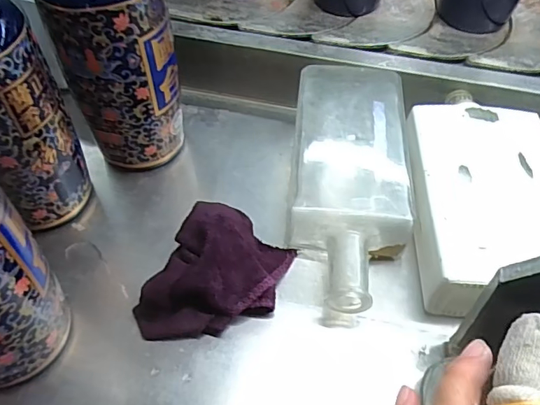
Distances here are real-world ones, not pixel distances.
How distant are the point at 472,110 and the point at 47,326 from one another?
356 mm

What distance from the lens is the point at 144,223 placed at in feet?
1.281

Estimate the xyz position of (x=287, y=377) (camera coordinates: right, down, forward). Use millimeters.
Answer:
(11, 113, 313)

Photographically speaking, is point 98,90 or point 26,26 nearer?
point 26,26

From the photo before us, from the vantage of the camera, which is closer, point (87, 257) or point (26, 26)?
point (26, 26)

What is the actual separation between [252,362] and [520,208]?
0.211 metres

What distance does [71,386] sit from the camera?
30.7 cm

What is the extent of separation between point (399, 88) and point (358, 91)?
0.123ft

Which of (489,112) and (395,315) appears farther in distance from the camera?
(489,112)

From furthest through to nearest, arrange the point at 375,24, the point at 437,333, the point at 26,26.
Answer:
the point at 375,24
the point at 437,333
the point at 26,26

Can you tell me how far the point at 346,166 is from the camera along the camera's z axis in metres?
0.360

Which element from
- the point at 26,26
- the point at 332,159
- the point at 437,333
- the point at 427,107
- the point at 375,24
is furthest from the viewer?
the point at 375,24

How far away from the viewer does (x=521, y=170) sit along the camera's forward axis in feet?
1.184

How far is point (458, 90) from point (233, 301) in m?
0.288

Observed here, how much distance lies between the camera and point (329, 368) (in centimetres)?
31.7

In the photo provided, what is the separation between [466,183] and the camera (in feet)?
1.153

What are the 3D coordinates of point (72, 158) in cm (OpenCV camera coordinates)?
(-14.5, -3.2, 35.4)

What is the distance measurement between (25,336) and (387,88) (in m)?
0.329

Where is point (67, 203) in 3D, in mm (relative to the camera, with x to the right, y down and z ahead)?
(-154, 1, 368)

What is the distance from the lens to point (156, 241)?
0.382 meters

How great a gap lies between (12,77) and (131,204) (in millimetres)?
147

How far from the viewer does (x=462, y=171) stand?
36.0 centimetres

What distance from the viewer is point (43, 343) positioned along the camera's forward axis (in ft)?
0.948
